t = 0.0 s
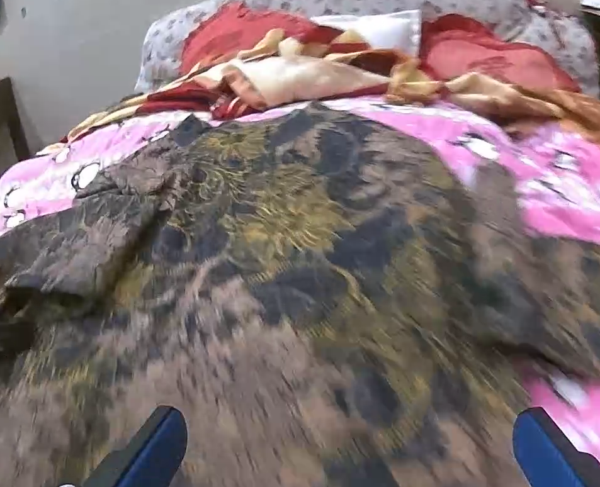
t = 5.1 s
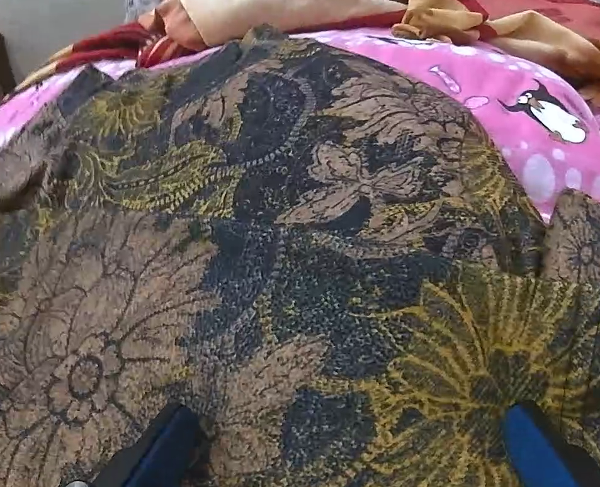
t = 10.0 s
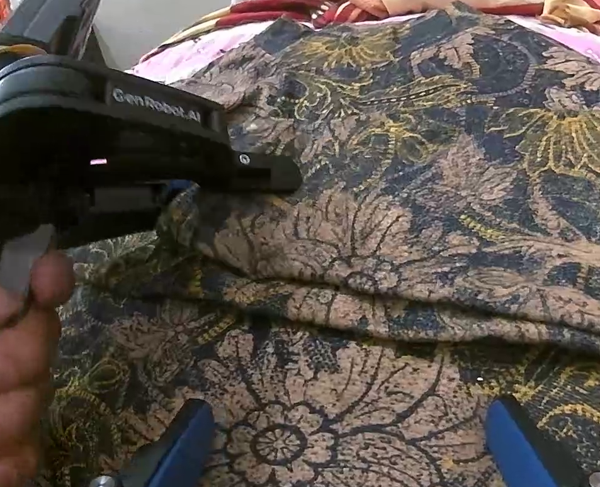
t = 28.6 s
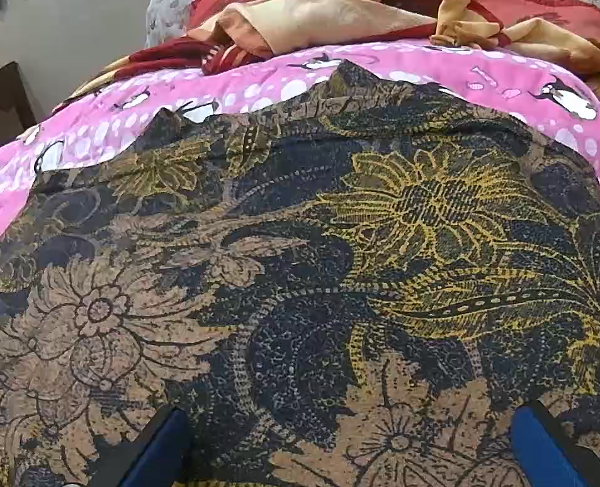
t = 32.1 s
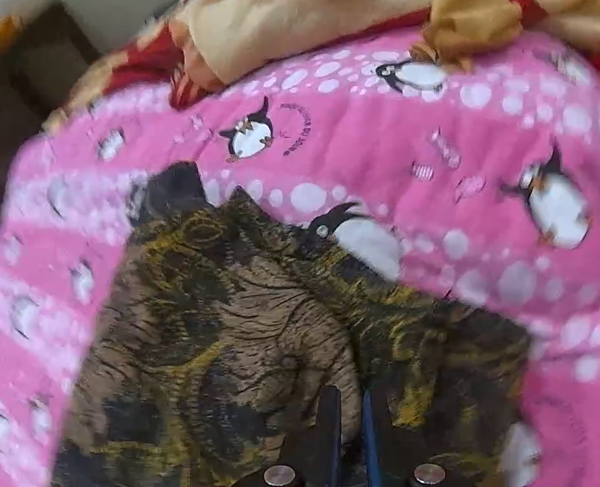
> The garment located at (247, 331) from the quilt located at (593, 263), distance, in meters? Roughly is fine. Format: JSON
{"answer_m": 0.17}
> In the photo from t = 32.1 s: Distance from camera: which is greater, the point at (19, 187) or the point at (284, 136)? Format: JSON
{"answer": "point at (19, 187)"}
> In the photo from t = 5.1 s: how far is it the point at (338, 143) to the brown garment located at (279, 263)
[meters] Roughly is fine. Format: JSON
{"answer_m": 0.06}
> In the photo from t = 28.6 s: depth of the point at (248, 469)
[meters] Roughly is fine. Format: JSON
{"answer_m": 0.10}
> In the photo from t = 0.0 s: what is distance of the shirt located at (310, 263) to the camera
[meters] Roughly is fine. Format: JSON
{"answer_m": 0.26}
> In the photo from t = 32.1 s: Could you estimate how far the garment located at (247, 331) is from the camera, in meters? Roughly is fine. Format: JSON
{"answer_m": 0.18}
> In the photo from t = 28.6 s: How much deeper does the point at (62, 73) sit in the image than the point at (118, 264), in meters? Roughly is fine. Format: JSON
{"answer_m": 1.13}
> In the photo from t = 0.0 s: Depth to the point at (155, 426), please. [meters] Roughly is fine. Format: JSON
{"answer_m": 0.09}
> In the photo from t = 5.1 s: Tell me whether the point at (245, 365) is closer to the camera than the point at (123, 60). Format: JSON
{"answer": true}
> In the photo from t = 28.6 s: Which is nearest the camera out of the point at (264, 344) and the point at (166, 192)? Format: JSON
{"answer": "point at (264, 344)"}
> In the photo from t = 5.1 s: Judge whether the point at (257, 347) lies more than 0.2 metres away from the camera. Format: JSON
{"answer": false}
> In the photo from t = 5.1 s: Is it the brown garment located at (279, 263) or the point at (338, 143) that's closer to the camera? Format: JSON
{"answer": "brown garment located at (279, 263)"}
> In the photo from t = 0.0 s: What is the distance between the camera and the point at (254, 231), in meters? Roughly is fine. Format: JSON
{"answer_m": 0.30}
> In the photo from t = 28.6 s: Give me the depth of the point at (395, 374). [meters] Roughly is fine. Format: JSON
{"answer_m": 0.11}
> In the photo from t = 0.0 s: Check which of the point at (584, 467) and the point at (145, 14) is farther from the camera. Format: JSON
{"answer": "point at (145, 14)"}
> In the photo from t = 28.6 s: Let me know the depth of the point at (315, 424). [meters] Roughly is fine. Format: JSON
{"answer_m": 0.10}
